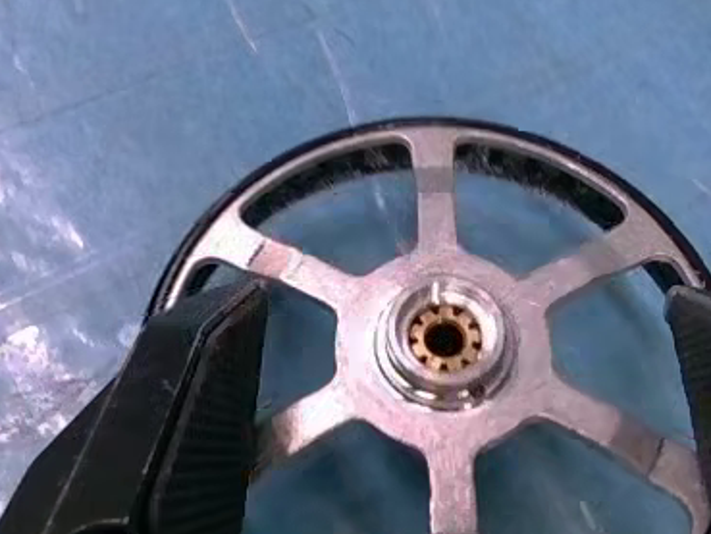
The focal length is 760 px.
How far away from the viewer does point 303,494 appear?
115 mm

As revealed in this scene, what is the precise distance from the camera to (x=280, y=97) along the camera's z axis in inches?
5.98

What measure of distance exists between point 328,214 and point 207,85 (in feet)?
0.124

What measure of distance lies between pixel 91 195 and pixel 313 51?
5.4 centimetres

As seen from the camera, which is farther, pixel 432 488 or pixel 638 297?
pixel 638 297

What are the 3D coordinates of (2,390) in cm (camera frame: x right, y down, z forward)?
(-5.5, 1.9, 12.2)

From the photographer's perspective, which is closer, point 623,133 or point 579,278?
point 579,278

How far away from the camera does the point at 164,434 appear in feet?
0.227

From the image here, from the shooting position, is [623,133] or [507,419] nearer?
[507,419]

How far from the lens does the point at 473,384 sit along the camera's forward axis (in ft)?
0.322

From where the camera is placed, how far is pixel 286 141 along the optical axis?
0.147 metres

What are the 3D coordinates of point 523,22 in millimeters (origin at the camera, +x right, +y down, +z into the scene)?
(38, -56, 170)

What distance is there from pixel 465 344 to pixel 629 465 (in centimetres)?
2.6

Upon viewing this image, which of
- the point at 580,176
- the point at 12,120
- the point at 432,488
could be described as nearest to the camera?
the point at 432,488

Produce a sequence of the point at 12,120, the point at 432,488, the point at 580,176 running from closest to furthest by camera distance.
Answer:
1. the point at 432,488
2. the point at 580,176
3. the point at 12,120

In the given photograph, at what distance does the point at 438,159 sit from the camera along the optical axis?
0.381 feet

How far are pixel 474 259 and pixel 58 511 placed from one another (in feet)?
0.208

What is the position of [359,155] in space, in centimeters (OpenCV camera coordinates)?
(0.1, -1.8, 12.0)

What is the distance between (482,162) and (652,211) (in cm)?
2.7

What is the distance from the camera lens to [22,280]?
0.130 m

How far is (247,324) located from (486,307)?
0.107ft

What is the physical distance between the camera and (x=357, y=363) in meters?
0.101

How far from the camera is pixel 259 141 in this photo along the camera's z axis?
147 millimetres
